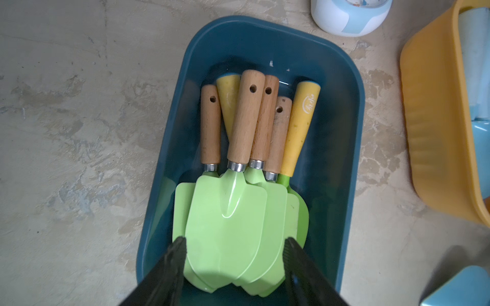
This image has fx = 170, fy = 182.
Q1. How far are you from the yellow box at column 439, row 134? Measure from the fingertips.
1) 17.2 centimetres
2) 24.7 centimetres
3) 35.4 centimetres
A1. 2

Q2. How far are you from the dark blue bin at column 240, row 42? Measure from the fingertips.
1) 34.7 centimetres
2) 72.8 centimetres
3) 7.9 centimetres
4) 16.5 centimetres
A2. 4

